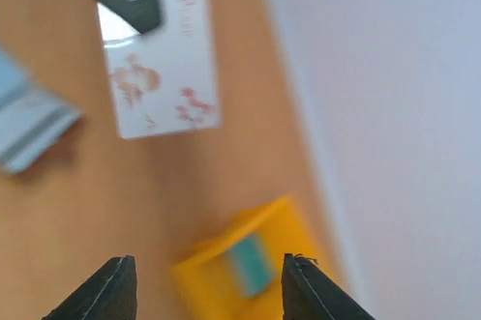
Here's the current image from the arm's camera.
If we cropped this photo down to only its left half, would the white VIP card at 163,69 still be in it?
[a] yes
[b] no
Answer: [a]
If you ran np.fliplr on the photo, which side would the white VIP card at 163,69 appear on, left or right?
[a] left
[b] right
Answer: [b]
